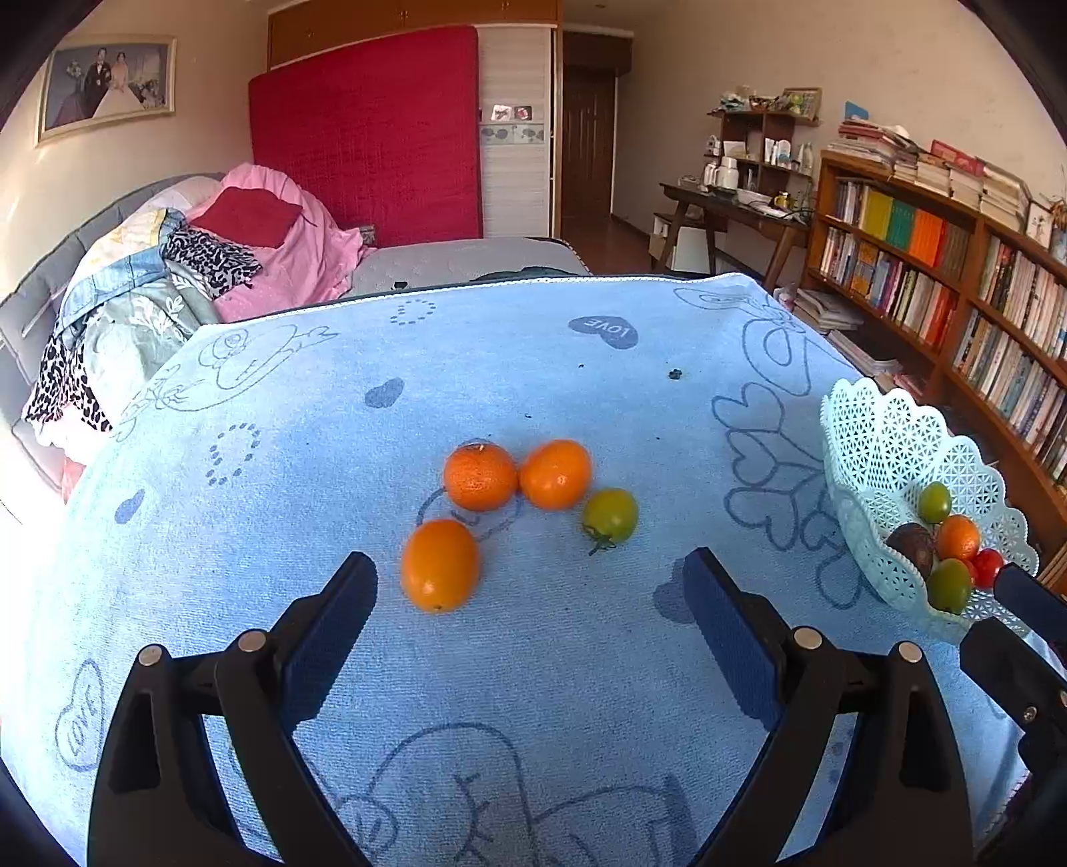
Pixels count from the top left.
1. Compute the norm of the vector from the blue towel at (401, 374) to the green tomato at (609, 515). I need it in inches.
8.4 in
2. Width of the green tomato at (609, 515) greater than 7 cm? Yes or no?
no
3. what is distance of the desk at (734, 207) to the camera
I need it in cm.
152.0 cm
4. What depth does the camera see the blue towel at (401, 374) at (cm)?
32.4 cm
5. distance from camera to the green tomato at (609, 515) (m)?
0.195 m
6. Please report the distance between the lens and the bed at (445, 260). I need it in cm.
174.2 cm
